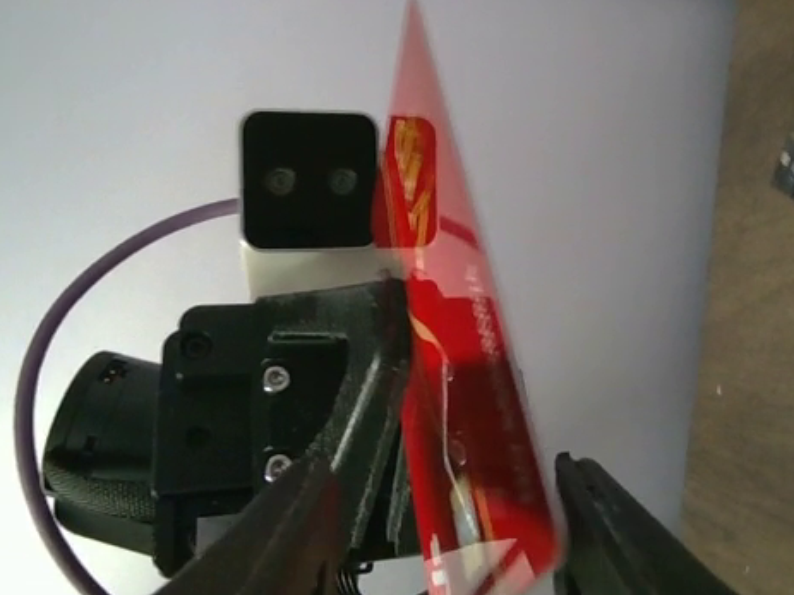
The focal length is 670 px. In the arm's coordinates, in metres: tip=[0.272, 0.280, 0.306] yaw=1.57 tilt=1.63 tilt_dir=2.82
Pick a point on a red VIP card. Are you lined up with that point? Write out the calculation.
Red VIP card: at (489, 518)
Going straight down, the gripper lands at: (445, 498)
Offset right in the picture ≈ 0.006 m
Offset up in the picture ≈ -0.015 m
Picture right, in the arm's axes = (cos(yaw), sin(yaw)) = (cos(1.57), sin(1.57)) = (0.001, 1.000)
Picture up, in the arm's axes = (-sin(yaw), cos(yaw)) = (-1.000, 0.001)
Move = offset right × picture right + offset up × picture up = 0.006 × (0.001, 1.000) + (-0.015) × (-1.000, 0.001) = (0.015, 0.006) m
Goal = tip + move = (0.272, 0.280) + (0.015, 0.006) = (0.287, 0.286) m
Distance to move = √(0.015² + 0.006²) = 0.016 m
Lined up (within 0.02 m)? 0.016 < 0.02, so yes
